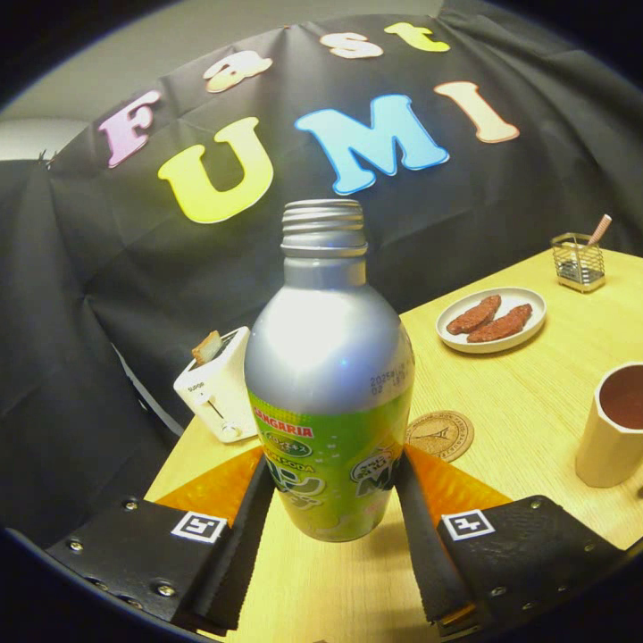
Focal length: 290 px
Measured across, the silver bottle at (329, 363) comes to 5.6 centimetres.
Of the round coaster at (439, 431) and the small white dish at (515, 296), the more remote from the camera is the small white dish.
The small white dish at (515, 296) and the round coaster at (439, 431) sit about 35.9 centimetres from each other.
